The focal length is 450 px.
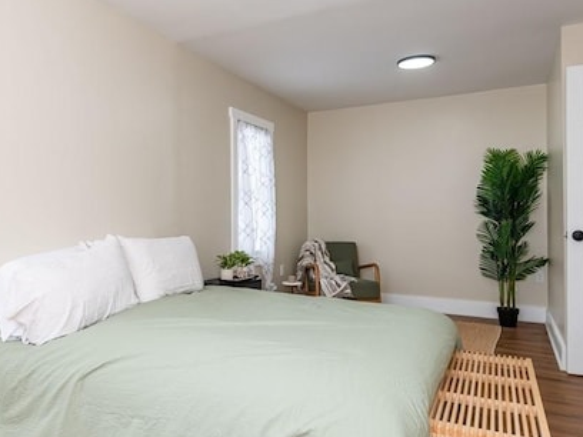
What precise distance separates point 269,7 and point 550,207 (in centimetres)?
320

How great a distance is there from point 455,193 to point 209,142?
2800 mm

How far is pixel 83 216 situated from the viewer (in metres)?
2.58

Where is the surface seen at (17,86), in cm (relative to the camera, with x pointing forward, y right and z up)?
(224, -141, 68)

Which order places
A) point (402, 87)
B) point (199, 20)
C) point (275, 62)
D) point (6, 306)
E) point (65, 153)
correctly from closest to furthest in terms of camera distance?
point (6, 306)
point (65, 153)
point (199, 20)
point (275, 62)
point (402, 87)

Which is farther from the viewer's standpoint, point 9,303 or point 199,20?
point 199,20

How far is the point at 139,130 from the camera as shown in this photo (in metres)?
3.02

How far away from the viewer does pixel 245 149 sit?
4264 millimetres

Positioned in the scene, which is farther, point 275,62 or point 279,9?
point 275,62

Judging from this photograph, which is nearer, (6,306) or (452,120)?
(6,306)

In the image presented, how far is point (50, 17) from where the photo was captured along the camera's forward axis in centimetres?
243

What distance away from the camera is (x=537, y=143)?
4680 millimetres

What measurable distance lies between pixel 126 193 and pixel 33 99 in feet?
2.61

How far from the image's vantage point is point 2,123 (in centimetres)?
217

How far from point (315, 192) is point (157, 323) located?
388 cm

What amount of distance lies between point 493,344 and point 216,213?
2536 millimetres

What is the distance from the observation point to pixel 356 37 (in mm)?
3389

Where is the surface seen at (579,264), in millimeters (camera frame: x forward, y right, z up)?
(3123, 1942, -319)

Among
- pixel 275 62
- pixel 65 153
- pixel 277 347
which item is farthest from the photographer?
pixel 275 62

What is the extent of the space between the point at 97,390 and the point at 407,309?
5.10ft

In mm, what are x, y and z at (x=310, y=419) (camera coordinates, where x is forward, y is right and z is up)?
(1251, 53, -568)

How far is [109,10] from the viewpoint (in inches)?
111

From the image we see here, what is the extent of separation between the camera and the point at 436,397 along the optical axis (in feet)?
5.37
